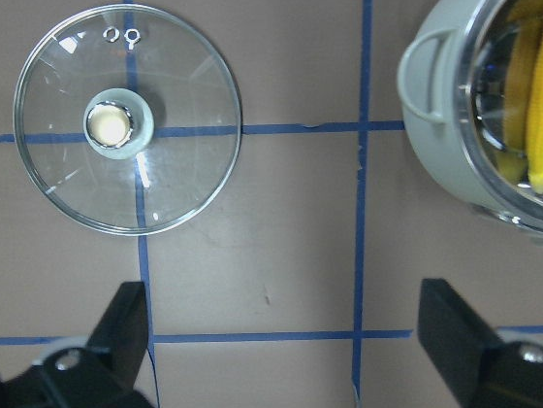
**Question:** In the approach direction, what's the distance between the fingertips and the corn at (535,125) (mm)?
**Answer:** 250 millimetres forward.

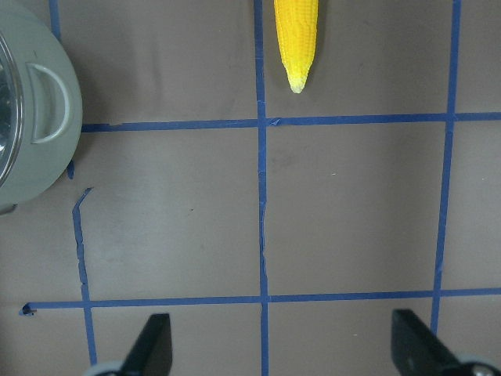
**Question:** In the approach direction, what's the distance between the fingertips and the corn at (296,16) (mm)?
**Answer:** 252 millimetres forward.

